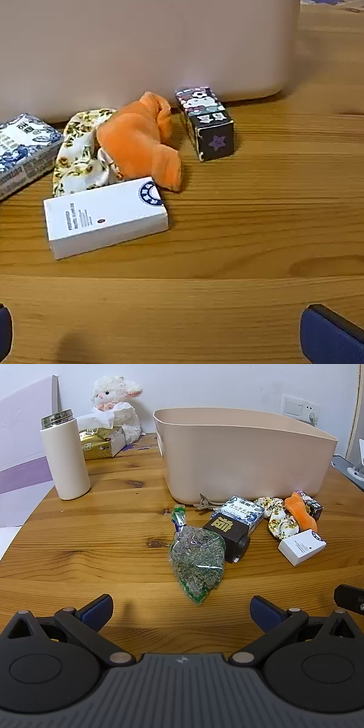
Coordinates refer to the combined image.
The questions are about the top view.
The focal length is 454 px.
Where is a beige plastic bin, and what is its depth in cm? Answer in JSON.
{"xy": [105, 22], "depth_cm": 25.5}
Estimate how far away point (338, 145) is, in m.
0.270
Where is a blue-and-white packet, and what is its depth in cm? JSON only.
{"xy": [11, 152], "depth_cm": 25.5}
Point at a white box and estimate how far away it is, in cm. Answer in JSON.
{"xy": [105, 218], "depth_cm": 21.4}
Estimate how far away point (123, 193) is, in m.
0.225
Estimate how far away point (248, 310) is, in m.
0.185
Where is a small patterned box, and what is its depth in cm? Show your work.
Position in the image: (206, 123)
Edge pixels: (189, 128), (229, 114)
Size in pixels = sqrt((229 - 189)**2 + (128 - 114)**2) = 42 px
True size ~ 2.5 cm
Depth = focal length * true size / size in pixels = 454 * 2.5 / 42 = 27.0 cm
